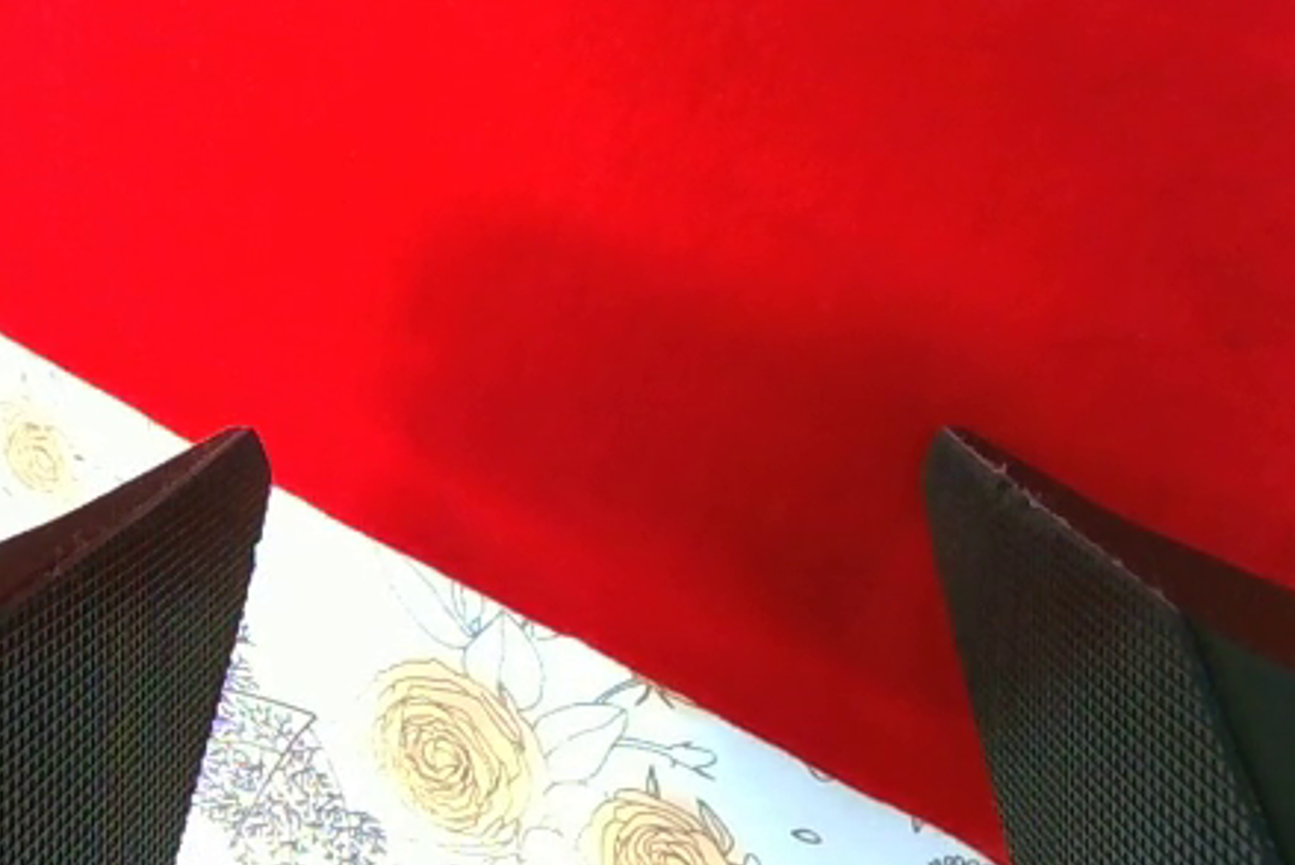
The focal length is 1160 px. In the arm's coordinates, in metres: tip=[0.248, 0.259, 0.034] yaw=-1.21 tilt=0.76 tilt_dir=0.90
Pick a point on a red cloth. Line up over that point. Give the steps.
Red cloth: pixel (597, 60)
Where the gripper would land: (659, 408)
Gap right in the image: about -0.009 m
Gap up in the image: about 0.049 m
Image right, in the arm's axes = (cos(yaw), sin(yaw)) = (cos(-1.21), sin(-1.21)) = (0.353, -0.936)
Image up, in the arm's axes = (-sin(yaw), cos(yaw)) = (0.936, 0.353)
Move = gap right * image right + gap up * image up = -0.009 * (0.353, -0.936) + 0.049 * (0.936, 0.353) = (0.043, 0.026) m
Target = tip + move = (0.248, 0.259) + (0.043, 0.026) = (0.291, 0.285) m
Length of the move = sqrt(0.043^2 + 0.026^2) = 0.050 m
Lined up already (within 0.02 m)? 0.050 >= 0.02, so no
